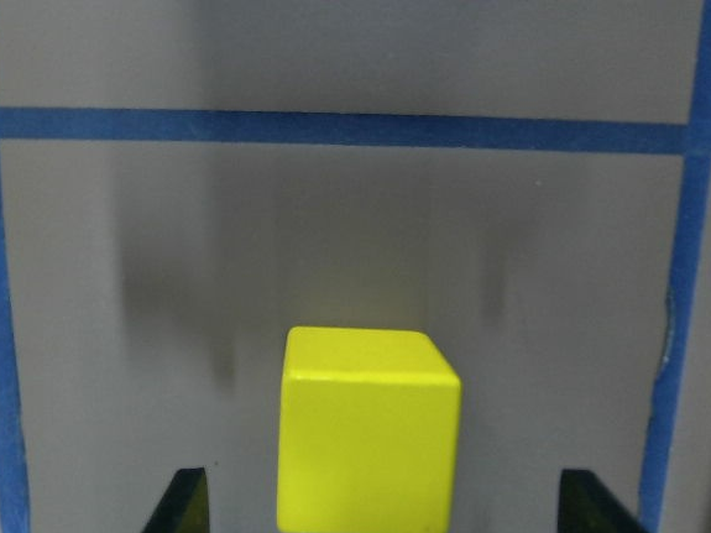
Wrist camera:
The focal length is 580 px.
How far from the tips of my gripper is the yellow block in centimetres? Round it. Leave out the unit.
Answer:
1
